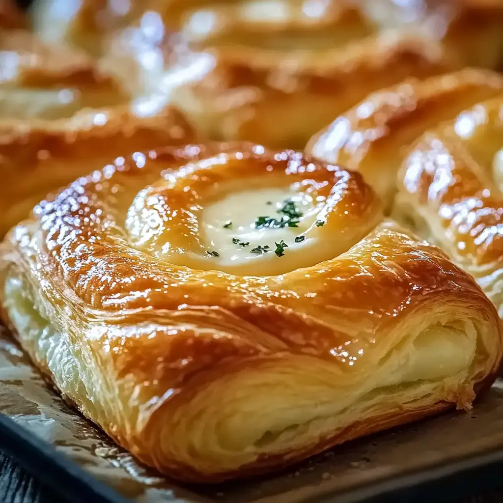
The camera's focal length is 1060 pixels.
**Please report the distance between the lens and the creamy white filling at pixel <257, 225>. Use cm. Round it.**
Its depth is about 23 centimeters.

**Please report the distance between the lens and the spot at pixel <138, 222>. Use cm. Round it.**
Its depth is about 23 centimeters.

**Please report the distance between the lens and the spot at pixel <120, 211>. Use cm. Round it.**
Its depth is about 23 centimeters.

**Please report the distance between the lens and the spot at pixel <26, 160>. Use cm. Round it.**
Its depth is about 27 centimeters.

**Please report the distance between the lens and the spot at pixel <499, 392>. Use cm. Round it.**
Its depth is about 22 centimeters.

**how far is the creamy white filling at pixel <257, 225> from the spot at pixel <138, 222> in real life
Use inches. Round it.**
I'd say 1 inch.

